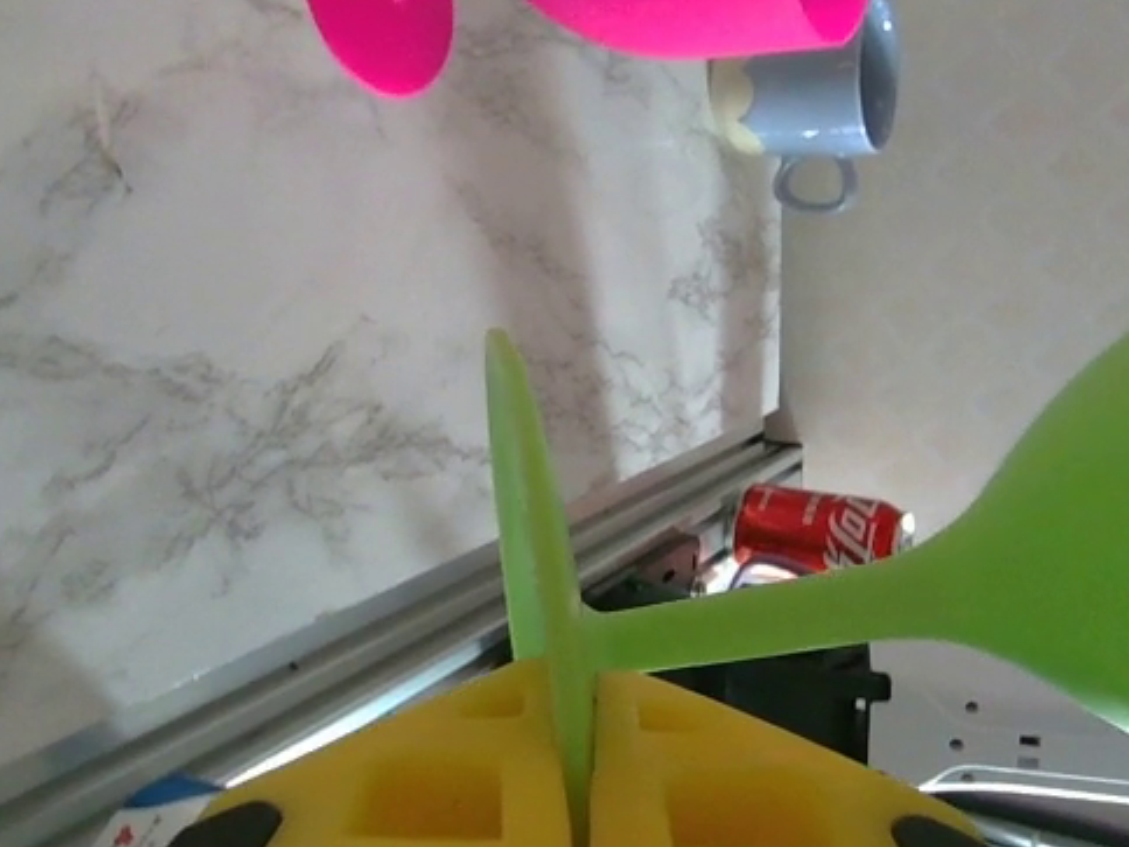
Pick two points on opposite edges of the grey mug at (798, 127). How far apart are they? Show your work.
Real size ≈ 10.5 cm
Endpoints: (739, 151), (897, 88)
Apparent size = √((897 - 739)² + (151 - 88)²) = 170 px
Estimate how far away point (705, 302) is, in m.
0.581
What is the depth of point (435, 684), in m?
0.389
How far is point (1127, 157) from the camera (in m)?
0.602
